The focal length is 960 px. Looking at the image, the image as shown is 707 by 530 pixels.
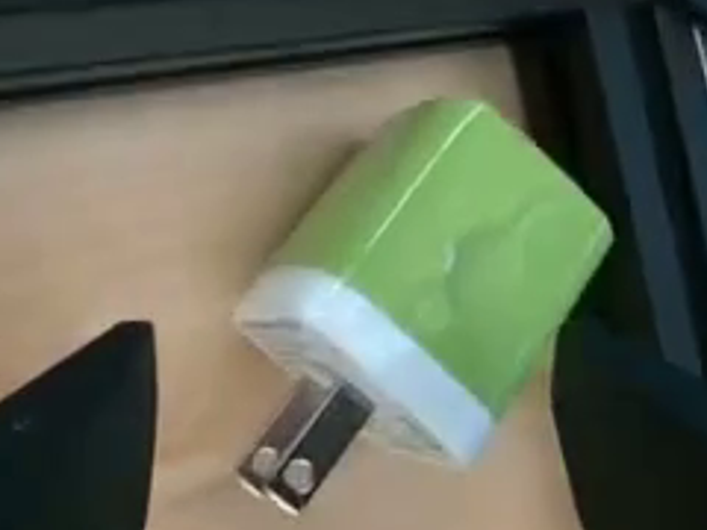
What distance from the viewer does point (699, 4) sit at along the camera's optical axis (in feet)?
0.474

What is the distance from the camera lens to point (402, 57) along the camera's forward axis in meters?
0.150

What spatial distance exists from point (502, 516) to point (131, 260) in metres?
0.073

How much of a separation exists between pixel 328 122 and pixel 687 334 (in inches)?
2.42

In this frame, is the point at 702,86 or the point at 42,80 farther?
the point at 702,86

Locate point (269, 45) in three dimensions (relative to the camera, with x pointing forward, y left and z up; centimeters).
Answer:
(12.5, 1.1, 2.9)

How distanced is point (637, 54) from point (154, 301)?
0.266ft

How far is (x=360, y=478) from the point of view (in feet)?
0.486

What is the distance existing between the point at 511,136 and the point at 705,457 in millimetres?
57

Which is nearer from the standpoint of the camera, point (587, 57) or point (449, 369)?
point (449, 369)

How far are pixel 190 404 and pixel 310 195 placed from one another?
1.40 inches

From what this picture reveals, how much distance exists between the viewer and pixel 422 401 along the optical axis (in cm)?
11.7

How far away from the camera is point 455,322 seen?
0.120 metres

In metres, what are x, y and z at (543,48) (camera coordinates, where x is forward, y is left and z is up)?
(0.152, -0.030, 0.034)

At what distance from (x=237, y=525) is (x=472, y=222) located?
2.21 inches

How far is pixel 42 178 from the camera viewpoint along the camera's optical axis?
0.129 metres

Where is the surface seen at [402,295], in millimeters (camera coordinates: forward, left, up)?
(117, -6, -4)

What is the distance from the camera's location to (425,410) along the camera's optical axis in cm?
11.7

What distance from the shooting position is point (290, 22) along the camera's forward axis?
0.126 metres

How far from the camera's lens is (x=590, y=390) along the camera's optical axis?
3.92 inches
